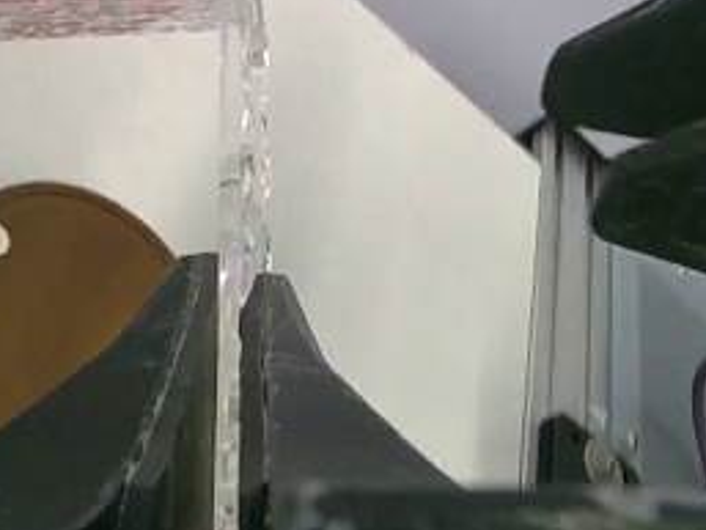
| shallower of the point at column 78, row 119 and the point at column 245, row 243 | the point at column 245, row 243 |
| shallower of the point at column 37, row 363 and the point at column 600, row 204 | the point at column 600, row 204 |
| shallower of the point at column 248, row 243 and the point at column 608, row 339 | the point at column 248, row 243 |
| the point at column 39, row 124 depth value | 15 inches |
